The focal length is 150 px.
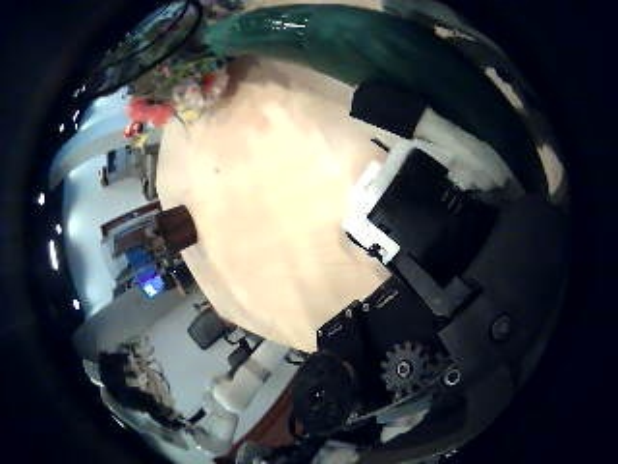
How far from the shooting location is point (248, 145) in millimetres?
143

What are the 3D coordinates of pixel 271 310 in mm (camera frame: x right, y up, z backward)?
(-67, -163, -265)

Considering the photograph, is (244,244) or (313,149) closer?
(313,149)

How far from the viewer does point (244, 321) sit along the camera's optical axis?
1.361ft

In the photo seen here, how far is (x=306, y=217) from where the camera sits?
14.3 cm

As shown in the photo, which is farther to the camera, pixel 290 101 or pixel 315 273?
pixel 315 273

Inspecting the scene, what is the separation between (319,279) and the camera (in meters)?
0.167

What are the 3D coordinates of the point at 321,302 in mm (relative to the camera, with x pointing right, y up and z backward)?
(22, -99, -182)

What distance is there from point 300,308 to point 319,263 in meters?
0.104

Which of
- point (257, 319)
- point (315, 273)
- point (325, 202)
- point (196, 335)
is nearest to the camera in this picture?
point (325, 202)

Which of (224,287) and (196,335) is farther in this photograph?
(196,335)

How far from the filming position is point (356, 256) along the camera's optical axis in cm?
13.2

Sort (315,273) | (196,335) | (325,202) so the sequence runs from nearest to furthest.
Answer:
(325,202), (315,273), (196,335)

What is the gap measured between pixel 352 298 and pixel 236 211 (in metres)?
0.189

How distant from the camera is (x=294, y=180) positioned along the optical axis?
0.439ft

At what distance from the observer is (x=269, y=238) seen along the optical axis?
0.595ft

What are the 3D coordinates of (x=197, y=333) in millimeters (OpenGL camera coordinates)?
(-1472, -1444, -1426)

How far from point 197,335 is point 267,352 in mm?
2001

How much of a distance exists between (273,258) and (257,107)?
0.594ft

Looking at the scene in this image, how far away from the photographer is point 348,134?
0.314 feet

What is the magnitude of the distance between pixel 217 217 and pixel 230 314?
435mm

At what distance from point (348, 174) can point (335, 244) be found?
0.065 meters

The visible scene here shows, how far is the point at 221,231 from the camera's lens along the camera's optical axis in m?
0.241
